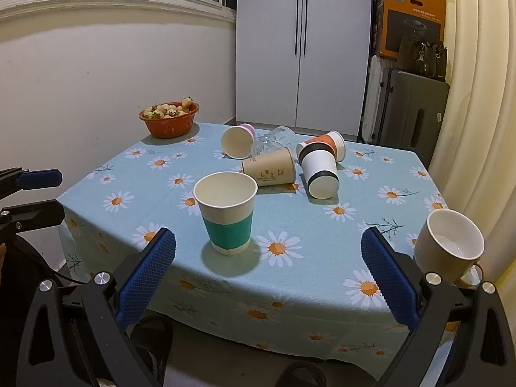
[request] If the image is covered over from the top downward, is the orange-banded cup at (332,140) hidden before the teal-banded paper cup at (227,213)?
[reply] Yes.
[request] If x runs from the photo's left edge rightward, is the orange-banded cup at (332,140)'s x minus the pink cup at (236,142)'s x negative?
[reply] No.
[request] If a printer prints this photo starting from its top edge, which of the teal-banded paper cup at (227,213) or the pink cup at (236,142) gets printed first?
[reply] The pink cup.
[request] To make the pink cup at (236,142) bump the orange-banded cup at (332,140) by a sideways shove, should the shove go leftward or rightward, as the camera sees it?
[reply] Rightward.
